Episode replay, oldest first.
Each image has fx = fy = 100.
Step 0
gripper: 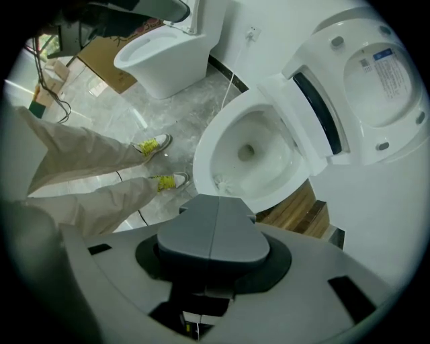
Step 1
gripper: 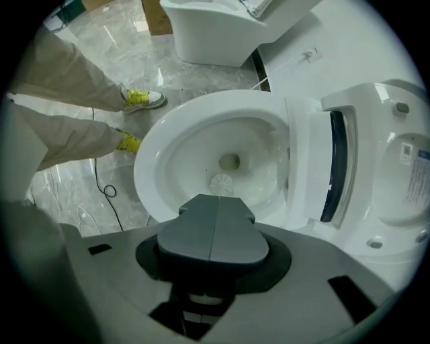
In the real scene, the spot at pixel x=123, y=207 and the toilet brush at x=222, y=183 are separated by 68.2cm, point to point.
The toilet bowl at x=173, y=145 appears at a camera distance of 18.9cm.
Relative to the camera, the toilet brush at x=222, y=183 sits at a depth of 40.1cm.
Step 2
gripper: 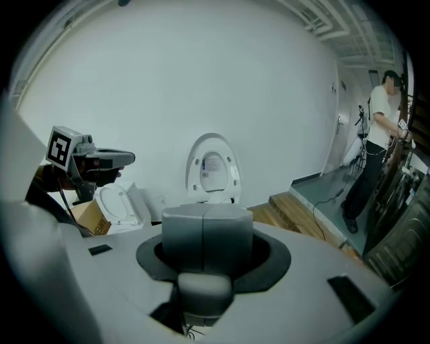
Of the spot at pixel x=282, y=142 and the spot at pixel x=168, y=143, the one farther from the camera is the spot at pixel x=282, y=142.
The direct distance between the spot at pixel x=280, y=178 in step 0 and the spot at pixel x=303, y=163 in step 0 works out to 11.1cm.
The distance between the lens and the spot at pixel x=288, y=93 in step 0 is 24.7cm.
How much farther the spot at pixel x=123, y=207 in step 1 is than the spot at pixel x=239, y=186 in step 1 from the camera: 12.5cm.
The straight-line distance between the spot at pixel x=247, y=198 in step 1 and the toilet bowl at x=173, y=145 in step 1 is 31.4cm.
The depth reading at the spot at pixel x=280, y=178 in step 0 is 37.1cm.
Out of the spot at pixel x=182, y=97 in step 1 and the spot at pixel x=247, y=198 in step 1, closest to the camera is the spot at pixel x=247, y=198 in step 1.
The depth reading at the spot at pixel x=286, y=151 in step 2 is 98.8cm.
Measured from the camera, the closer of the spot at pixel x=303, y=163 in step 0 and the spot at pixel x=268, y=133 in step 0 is the spot at pixel x=303, y=163 in step 0.
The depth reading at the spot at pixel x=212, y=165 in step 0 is 30.0cm.
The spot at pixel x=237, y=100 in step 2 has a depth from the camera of 68.7cm.
